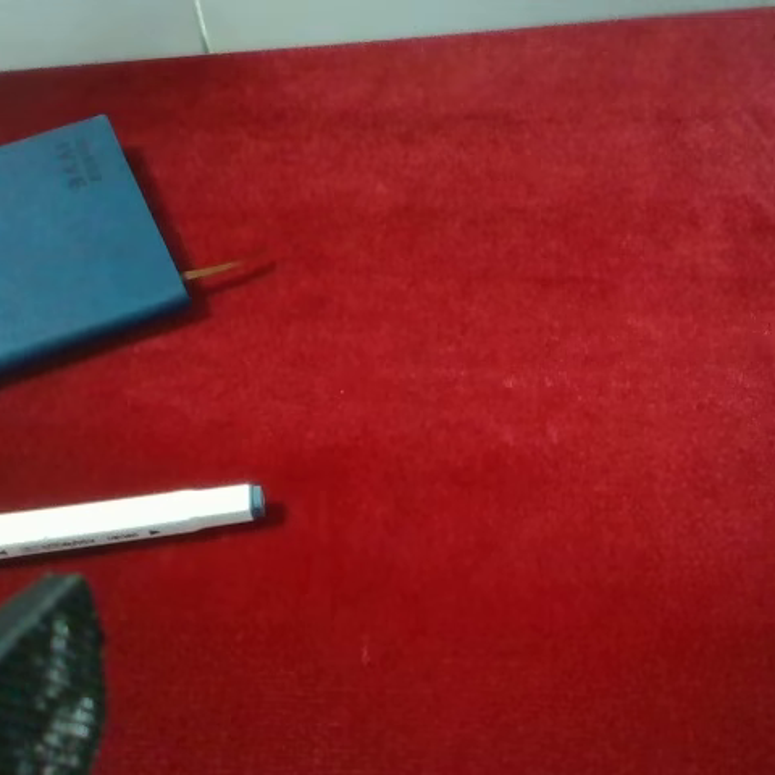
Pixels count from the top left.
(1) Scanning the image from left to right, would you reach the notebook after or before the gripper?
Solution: Before
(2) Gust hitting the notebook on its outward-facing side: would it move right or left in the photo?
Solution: Right
